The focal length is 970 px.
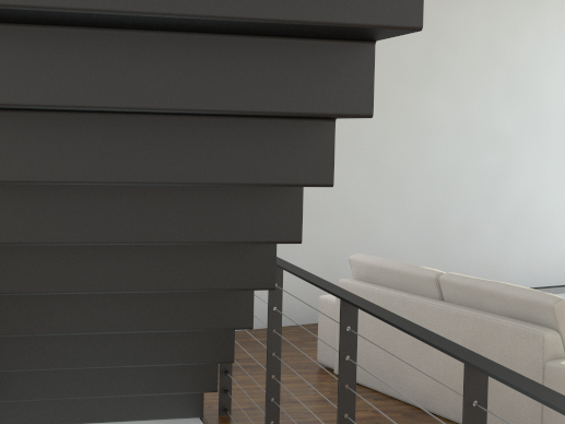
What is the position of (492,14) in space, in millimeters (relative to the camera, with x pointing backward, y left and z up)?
(-6315, -1372, 1291)

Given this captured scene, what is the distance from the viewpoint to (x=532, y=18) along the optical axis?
256 inches

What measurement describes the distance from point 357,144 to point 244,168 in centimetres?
359

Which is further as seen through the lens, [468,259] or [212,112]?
[468,259]

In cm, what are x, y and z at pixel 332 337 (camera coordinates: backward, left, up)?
(-459, -23, -58)

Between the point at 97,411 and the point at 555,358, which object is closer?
the point at 555,358

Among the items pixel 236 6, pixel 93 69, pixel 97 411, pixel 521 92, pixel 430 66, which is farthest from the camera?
pixel 521 92

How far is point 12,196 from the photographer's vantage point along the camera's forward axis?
2379 millimetres

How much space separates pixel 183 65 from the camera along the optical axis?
1977 millimetres

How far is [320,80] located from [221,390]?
207cm

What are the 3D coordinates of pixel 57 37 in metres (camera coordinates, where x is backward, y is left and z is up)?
(-1.90, 0.45, 0.35)

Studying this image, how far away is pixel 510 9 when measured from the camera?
6.40m

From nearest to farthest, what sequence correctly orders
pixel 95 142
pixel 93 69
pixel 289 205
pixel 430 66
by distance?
1. pixel 93 69
2. pixel 95 142
3. pixel 289 205
4. pixel 430 66

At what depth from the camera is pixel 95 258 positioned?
269 cm

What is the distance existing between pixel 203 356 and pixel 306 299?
8.00 ft

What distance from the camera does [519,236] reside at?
6604mm

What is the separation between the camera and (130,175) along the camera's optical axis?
2.21 metres

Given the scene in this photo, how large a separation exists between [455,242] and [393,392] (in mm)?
2281

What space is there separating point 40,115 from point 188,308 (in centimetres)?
106

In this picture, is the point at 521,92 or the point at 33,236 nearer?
the point at 33,236

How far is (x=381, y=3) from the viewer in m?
1.83

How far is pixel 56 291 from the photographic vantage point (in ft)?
8.76

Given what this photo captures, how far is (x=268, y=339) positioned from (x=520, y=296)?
1.03m
